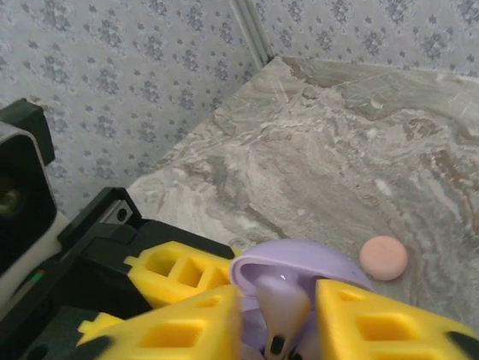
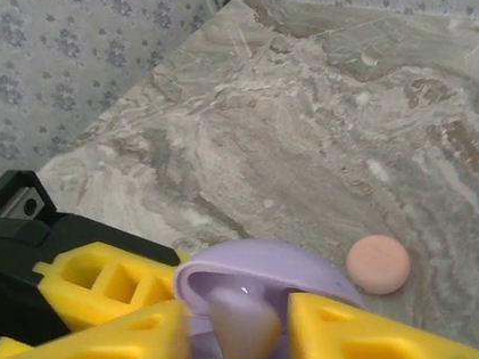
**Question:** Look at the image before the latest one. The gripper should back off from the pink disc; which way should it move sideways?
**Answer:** Left

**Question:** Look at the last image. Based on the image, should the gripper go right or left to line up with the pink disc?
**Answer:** Right

